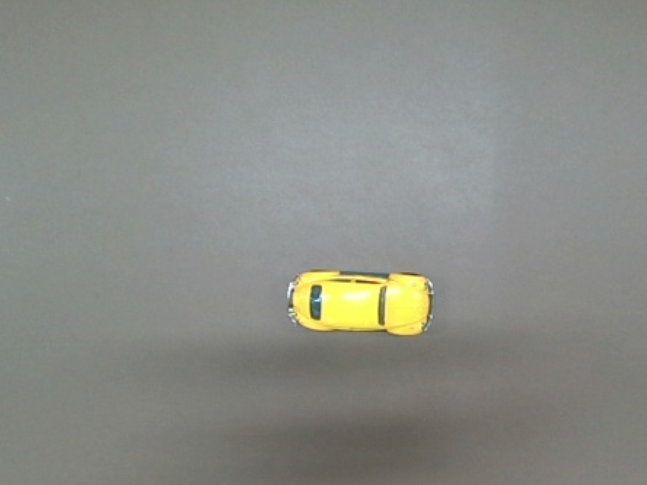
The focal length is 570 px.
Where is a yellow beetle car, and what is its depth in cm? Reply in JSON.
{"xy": [327, 299], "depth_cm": 41.5}
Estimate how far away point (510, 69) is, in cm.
42.8
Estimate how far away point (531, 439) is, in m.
0.470
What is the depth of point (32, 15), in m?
0.415
